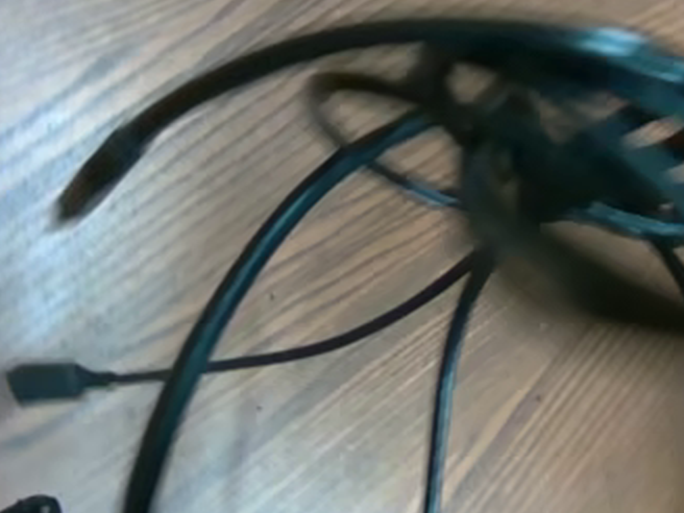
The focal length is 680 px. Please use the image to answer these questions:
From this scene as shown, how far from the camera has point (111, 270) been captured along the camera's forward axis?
332 millimetres

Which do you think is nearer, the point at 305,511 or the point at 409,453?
the point at 305,511

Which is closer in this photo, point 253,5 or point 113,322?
point 113,322

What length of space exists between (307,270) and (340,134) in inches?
3.17

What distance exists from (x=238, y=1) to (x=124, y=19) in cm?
6.1

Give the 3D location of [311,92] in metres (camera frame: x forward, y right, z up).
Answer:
(0.387, -0.016, 0.091)

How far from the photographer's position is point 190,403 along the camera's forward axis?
339 mm

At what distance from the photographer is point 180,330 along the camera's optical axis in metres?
0.342

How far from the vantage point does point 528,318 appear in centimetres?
43.7

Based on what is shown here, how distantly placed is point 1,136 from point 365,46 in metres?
0.199

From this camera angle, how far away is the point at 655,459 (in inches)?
18.65

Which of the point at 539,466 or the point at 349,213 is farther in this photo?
the point at 539,466

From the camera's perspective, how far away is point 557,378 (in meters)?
0.441

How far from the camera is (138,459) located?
326 millimetres

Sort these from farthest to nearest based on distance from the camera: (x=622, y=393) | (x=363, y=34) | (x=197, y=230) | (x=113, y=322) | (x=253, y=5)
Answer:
1. (x=622, y=393)
2. (x=363, y=34)
3. (x=253, y=5)
4. (x=197, y=230)
5. (x=113, y=322)

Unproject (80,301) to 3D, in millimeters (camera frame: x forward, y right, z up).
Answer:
(324, -120, -21)

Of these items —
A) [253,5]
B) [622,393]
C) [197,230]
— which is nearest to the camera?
[197,230]

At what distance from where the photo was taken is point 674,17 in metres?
0.533

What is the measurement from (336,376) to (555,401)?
6.38 inches

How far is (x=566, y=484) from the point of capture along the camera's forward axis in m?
0.434

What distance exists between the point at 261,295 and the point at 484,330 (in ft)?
0.480

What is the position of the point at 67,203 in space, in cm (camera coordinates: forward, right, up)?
(32.8, -12.5, 2.4)

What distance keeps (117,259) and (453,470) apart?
0.224 metres
